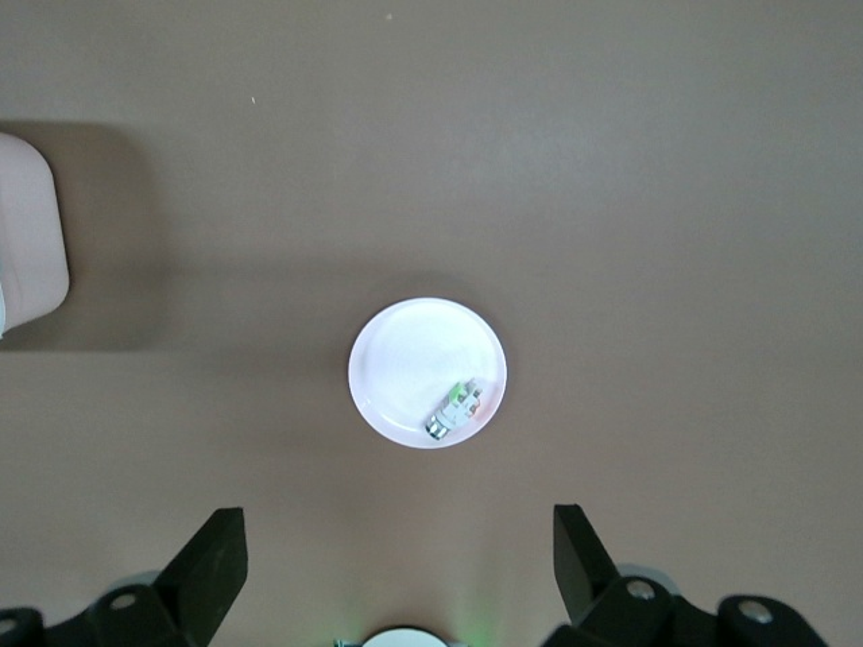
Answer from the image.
**Determine the physical width of the plate at (421, 347). I need it in centimeters.**
~18.5 centimetres

